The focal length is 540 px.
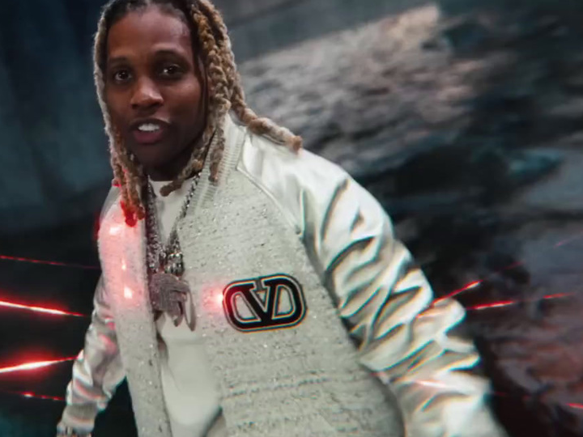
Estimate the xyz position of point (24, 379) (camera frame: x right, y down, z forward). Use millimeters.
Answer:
(-2234, 1347, 4153)

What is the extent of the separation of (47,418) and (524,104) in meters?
8.82

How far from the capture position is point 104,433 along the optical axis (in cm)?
323

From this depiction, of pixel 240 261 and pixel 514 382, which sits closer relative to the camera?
pixel 240 261

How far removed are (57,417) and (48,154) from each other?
4.26m

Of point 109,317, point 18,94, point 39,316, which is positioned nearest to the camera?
point 109,317

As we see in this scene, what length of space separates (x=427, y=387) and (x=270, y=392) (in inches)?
12.6

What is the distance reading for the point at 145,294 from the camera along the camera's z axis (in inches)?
50.6

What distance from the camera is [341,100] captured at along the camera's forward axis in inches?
576

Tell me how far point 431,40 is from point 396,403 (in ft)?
82.8

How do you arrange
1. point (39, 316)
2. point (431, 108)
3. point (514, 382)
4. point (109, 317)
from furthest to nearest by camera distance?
point (431, 108) → point (39, 316) → point (514, 382) → point (109, 317)

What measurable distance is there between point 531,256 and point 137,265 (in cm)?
380

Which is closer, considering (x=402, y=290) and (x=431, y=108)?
(x=402, y=290)

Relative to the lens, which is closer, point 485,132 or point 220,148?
point 220,148

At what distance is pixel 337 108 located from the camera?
44.5 feet

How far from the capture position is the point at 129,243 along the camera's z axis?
1359 mm

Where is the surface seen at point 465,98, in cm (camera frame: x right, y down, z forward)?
(327, -233, 1131)

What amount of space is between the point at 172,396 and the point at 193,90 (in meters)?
0.76

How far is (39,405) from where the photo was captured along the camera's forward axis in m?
3.76

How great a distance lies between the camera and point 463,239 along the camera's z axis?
5.06 m

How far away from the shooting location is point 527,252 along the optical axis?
452 centimetres

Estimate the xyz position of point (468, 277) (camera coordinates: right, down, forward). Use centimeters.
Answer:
(130, 46, 439)

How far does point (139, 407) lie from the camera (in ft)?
4.45
